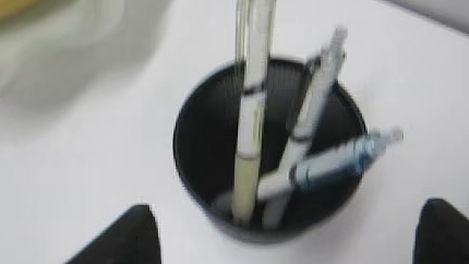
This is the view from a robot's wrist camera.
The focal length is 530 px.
[request] How far across, left or right, is the pen holder located at [208, 118] from the jaws (inches)?
[reply] Left: 1.4 inches
[request] Approach-axis distance from fingertips to the pen holder located at [208, 118], please. Give it in inches.
[reply] Approx. 5.1 inches
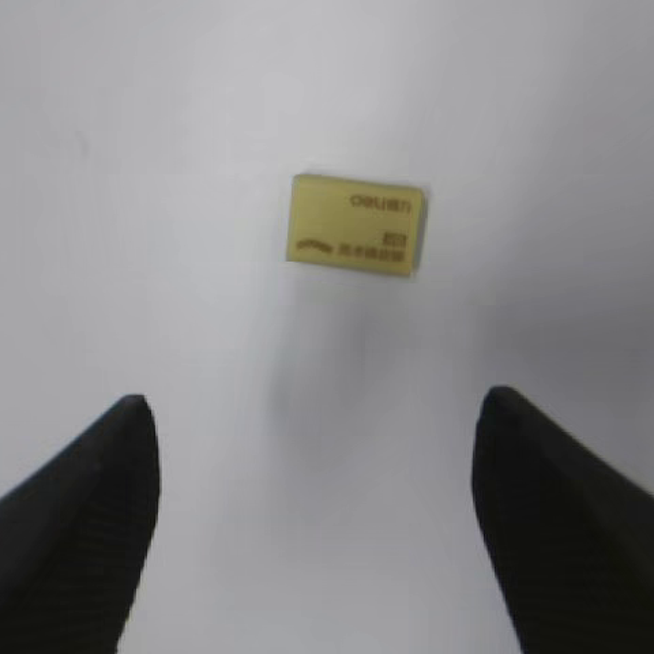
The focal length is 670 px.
[request] How far across, left or right, is the yellow eraser located at [350, 224] from the jaws (inches)?
[reply] Right: 0.4 inches
[request] Approach-axis distance from fingertips to the yellow eraser located at [350, 224], please. Give it in inches.
[reply] Approx. 2.1 inches
